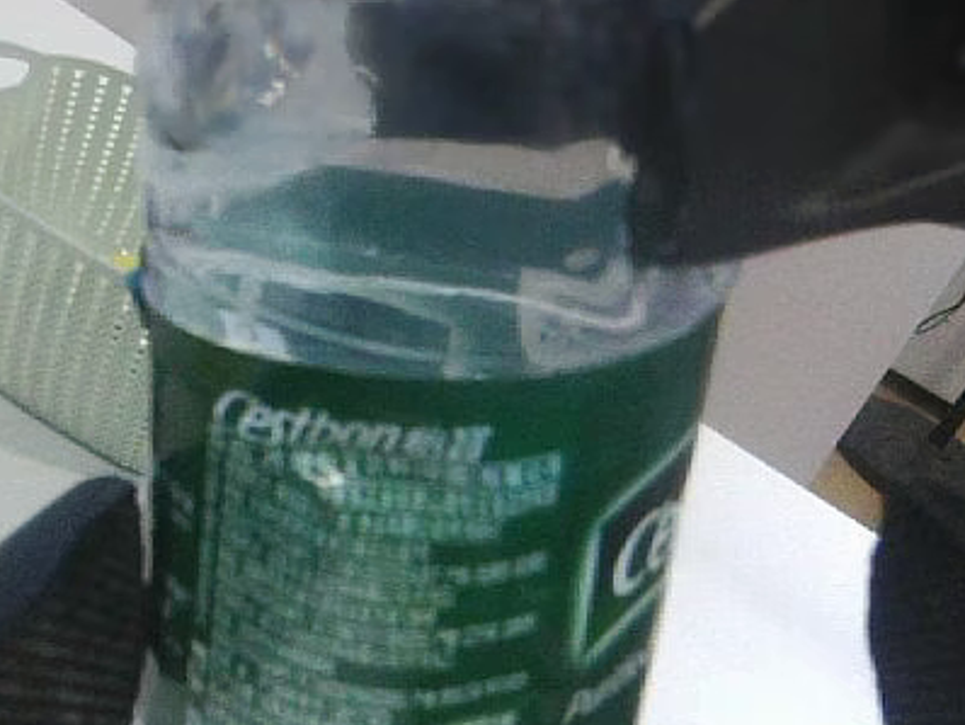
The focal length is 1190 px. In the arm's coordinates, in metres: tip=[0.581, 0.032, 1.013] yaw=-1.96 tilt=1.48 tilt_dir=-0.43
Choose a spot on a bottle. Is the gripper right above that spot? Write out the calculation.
Bottle: pixel (413, 604)
Where the gripper would land: (507, 562)
Gap right in the image ≈ -0.013 m
Gap up in the image ≈ -0.021 m
Image right, in the arm's axes = (cos(yaw), sin(yaw)) = (cos(-1.96), sin(-1.96)) = (-0.379, -0.925)
Image up, in the arm's axes = (-sin(yaw), cos(yaw)) = (0.925, -0.379)
Move = gap right × image right + gap up × image up = -0.013 × (-0.379, -0.925) + (-0.021) × (0.925, -0.379) = (-0.014, 0.020) m
New position = tip + move = (0.581, 0.032) + (-0.014, 0.020) = (0.567, 0.052) m
Distance to move = √((-0.014)² + 0.020²) = 0.024 m
Lined up (within 0.02 m)? 0.024 ≥ 0.02, so no
